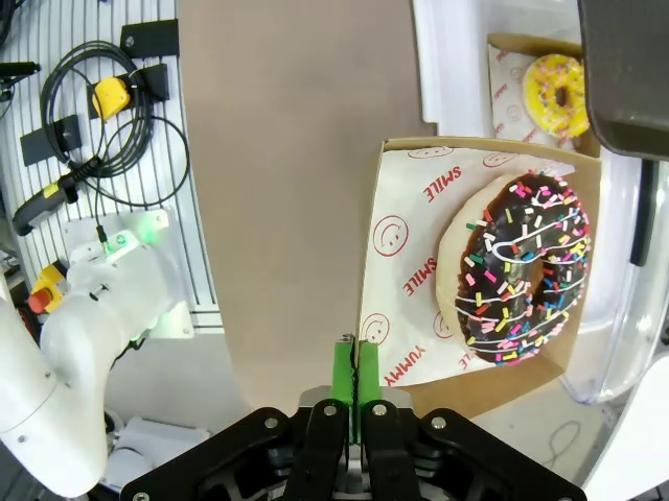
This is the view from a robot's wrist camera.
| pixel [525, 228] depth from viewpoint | 13.6cm |
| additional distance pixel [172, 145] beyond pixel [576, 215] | 38.9cm |
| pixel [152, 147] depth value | 53.4cm |
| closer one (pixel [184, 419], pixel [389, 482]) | Pixel [389, 482] |
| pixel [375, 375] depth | 12.0cm |
